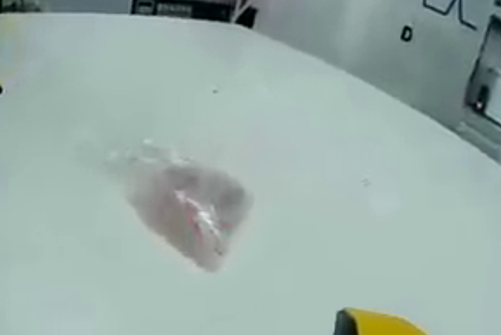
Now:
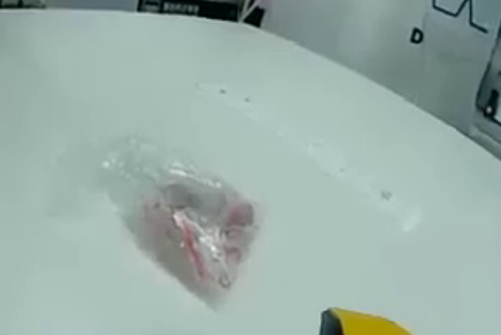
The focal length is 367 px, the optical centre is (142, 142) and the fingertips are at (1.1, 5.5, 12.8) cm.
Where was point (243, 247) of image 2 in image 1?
[235, 234]
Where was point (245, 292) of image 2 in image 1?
[236, 274]
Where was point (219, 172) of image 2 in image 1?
[214, 167]
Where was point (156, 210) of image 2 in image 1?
[158, 201]
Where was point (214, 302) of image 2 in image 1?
[208, 288]
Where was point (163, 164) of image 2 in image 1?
[162, 159]
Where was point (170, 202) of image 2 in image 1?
[171, 193]
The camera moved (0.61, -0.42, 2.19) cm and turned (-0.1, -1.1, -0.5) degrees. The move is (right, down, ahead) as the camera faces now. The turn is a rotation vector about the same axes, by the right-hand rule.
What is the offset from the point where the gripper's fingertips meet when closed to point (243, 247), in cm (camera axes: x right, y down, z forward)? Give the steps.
In image 1: (235, 234)
Lens distortion: too large to triangulate
Depth: about 20.7 cm
Right of the camera: about 6.0 cm
Down from the camera: about 6.2 cm
Offset = (right, down, depth) - fingertips = (6.0, 6.2, 20.7) - (1.1, 5.5, 12.8) = (4.9, 0.7, 7.9) cm
Would closing now pinch that exact spot? no
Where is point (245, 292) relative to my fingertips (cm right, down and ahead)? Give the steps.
In image 1: (236, 274)
Lens distortion: too large to triangulate
Depth: about 18.6 cm
Right of the camera: about 5.7 cm
Down from the camera: about 8.3 cm
Offset = (right, down, depth) - fingertips = (5.7, 8.3, 18.6) - (1.1, 5.5, 12.8) = (4.6, 2.8, 5.8) cm
Would closing now pinch that exact spot? no
